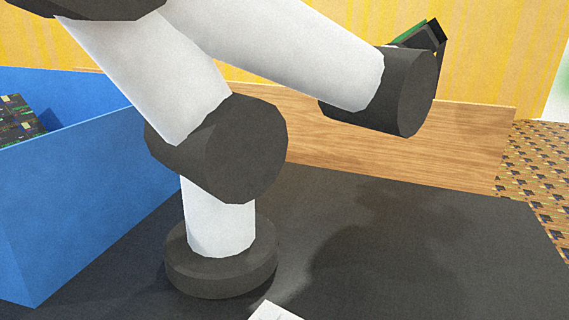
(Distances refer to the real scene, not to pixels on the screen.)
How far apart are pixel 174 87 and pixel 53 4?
0.093m

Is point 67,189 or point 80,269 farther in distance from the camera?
point 80,269

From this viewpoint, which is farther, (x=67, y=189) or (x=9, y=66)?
(x=9, y=66)

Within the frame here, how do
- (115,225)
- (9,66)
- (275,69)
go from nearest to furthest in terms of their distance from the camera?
(275,69) → (115,225) → (9,66)

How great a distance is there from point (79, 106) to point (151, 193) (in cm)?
37.7

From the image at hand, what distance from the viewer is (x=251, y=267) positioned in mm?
353

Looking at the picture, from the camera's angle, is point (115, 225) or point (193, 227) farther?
point (115, 225)

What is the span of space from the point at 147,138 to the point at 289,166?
1.218 feet

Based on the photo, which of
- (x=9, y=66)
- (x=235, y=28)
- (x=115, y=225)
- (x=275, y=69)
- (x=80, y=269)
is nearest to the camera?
(x=235, y=28)

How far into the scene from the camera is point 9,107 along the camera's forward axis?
2.217 feet

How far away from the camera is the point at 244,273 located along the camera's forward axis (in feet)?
1.140

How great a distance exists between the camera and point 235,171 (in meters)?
0.307

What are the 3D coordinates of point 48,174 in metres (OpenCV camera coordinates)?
(-0.243, 0.015, 0.334)

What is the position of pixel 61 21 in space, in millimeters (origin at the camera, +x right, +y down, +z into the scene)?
(-156, -97, 227)

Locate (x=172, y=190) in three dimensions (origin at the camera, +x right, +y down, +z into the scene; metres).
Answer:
(-0.193, 0.052, 0.559)

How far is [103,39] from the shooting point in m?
0.225

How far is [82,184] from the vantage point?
376 mm

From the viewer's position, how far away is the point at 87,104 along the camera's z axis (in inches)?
28.30

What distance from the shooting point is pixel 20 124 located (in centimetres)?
68.1

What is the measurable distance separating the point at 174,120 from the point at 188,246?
0.170 metres

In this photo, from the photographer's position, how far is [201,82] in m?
0.273

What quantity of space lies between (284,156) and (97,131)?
228 millimetres

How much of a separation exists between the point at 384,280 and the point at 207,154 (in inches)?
10.22
